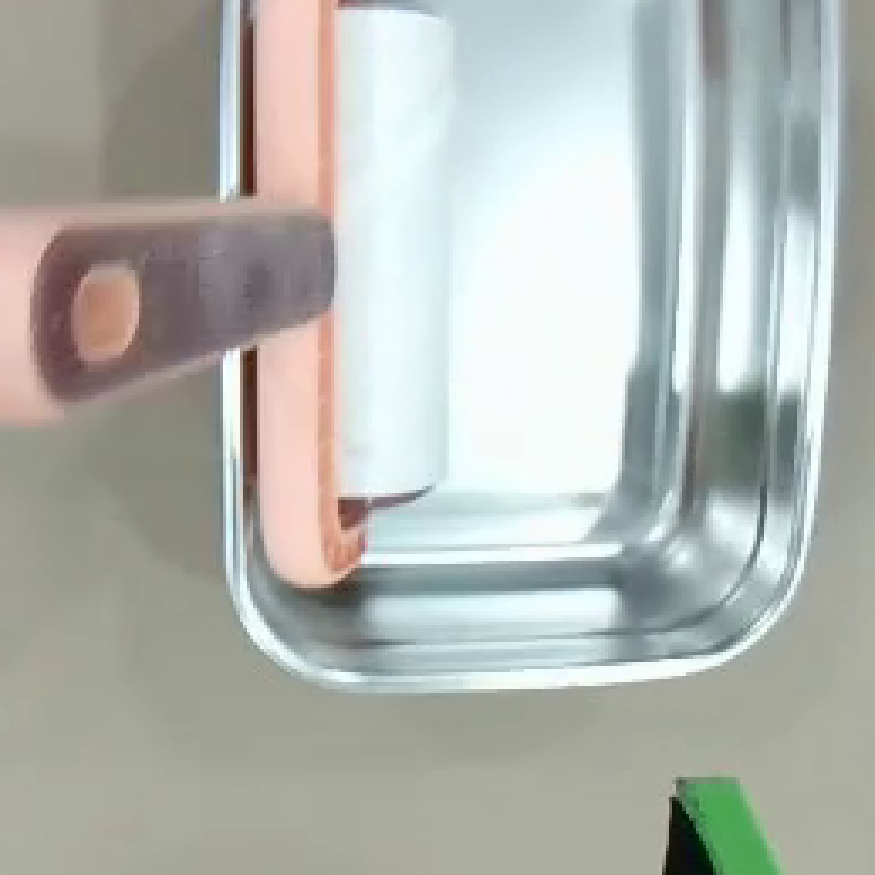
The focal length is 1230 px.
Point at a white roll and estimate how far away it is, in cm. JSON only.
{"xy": [393, 45], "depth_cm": 23.1}
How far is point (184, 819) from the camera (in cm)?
31.8
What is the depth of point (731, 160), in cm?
27.3
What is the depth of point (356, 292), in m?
0.24
